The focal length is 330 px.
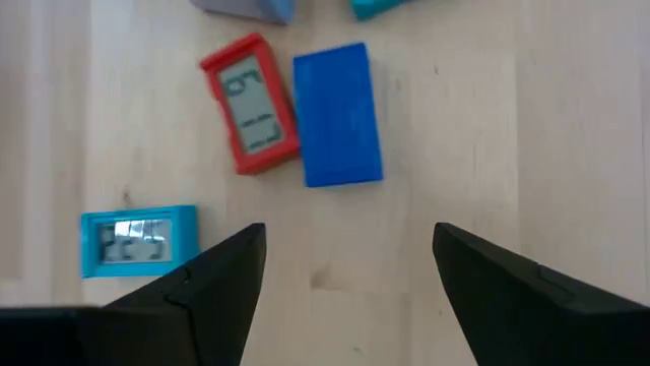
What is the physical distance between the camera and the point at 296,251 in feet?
0.554

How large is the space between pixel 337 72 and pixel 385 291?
0.105 meters

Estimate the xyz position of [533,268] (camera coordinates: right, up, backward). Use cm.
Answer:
(4.6, -1.9, -7.2)

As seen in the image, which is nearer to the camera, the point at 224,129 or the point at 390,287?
the point at 390,287

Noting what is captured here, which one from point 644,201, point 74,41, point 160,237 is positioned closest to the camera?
point 644,201

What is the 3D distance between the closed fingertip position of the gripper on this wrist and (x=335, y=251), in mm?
58

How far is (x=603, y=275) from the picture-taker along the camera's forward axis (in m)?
0.139

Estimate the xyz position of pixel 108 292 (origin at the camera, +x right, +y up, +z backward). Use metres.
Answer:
(-0.127, -0.066, -0.193)

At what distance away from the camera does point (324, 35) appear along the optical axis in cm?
17.0

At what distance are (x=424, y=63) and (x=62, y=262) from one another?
23.9 cm

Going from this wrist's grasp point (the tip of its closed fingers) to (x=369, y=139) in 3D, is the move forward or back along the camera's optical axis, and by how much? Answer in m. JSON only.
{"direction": "forward", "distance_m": 0.039}

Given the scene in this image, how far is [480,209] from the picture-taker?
0.494 feet

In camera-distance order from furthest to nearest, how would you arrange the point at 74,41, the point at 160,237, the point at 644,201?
the point at 74,41 > the point at 160,237 > the point at 644,201

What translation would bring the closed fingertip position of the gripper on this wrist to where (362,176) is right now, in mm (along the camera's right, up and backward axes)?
(7, 20, -39)

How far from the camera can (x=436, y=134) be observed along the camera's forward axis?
0.156 m

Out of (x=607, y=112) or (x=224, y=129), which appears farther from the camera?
(x=224, y=129)

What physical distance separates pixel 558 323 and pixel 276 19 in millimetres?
166

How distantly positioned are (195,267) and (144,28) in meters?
0.181

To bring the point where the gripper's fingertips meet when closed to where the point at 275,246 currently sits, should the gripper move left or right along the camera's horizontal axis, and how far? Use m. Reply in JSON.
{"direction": "left", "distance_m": 0.035}

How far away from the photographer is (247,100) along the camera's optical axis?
0.165 m

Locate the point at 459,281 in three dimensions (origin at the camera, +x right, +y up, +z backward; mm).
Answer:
(37, -28, -90)

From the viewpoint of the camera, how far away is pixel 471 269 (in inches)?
3.32

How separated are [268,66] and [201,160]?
0.209 ft

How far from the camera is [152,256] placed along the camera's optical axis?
6.79 inches

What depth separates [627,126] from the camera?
0.457 ft

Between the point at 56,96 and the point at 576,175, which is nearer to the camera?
the point at 576,175
